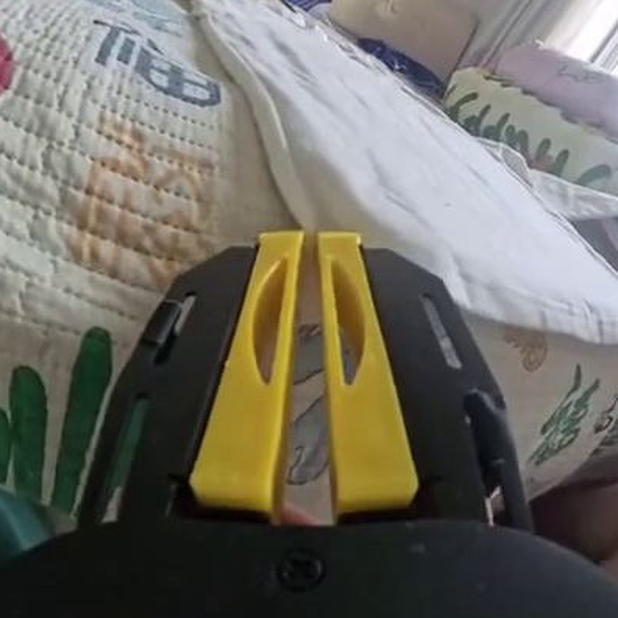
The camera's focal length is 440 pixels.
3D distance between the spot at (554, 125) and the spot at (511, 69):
70 cm.
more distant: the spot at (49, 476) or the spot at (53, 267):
The spot at (49, 476).
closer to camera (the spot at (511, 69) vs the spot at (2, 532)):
The spot at (2, 532).
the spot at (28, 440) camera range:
24 cm.
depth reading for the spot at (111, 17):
33 cm.
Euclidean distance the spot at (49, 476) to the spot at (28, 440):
4 cm.
